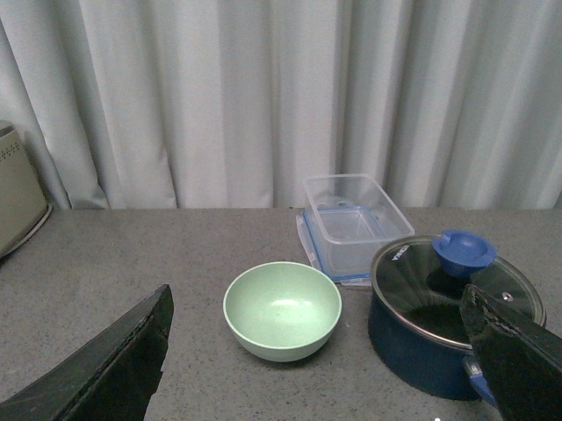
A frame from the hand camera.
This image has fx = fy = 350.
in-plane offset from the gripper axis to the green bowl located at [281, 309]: Left 9 millimeters / down 258 millimeters.
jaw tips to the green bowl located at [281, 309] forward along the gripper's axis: 251 millimeters.
